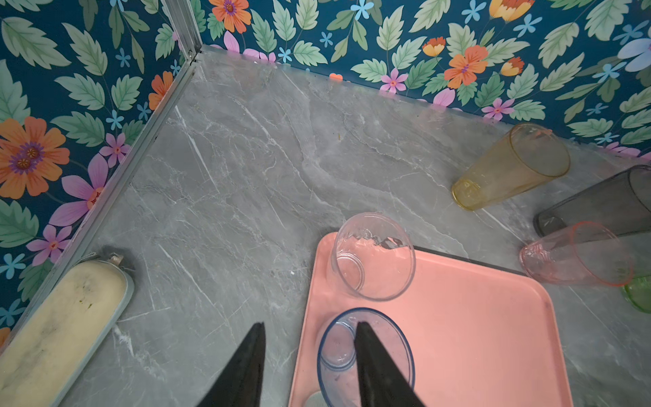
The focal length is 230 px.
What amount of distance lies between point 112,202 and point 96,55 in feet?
0.712

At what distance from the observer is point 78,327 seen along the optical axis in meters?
0.263

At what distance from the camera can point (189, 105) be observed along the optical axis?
1.484 feet

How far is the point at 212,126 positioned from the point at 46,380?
0.385m

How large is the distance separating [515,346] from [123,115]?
749 mm

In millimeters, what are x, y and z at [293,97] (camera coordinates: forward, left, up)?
(489, 46, 215)

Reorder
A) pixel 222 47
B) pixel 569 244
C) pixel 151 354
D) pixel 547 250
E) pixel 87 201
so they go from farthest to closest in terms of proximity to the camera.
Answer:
pixel 222 47 > pixel 87 201 > pixel 547 250 > pixel 569 244 > pixel 151 354

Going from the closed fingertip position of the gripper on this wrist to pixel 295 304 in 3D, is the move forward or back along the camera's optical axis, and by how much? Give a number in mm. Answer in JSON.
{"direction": "forward", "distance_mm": 239}

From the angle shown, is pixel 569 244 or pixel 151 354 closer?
pixel 151 354

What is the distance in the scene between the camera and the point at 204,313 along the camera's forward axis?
1.045 feet

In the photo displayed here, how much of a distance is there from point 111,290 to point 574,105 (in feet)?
2.875

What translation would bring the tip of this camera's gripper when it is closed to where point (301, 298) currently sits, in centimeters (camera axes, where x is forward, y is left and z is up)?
(24.3, 1.9, -7.9)

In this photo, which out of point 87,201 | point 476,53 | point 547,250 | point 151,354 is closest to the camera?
point 151,354

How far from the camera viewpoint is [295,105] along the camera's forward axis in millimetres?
481

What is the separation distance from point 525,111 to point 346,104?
16.06 inches

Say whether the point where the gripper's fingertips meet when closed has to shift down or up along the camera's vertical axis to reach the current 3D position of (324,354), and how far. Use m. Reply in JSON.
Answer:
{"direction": "down", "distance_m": 0.066}

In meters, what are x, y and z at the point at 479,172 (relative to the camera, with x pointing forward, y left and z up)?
(0.367, -0.265, 0.048)

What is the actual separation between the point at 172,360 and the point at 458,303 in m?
0.414

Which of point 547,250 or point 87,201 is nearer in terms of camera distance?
point 547,250

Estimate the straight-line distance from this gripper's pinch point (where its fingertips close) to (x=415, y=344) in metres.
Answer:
0.305

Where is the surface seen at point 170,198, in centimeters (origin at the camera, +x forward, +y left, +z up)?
(37.6, 23.9, 0.9)

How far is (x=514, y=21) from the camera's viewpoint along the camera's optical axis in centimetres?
39.1

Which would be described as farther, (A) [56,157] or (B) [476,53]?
(B) [476,53]

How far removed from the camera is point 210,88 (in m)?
0.474

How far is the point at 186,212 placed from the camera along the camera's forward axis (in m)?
0.371

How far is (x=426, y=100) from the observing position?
0.544 metres

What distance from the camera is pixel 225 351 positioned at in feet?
0.997
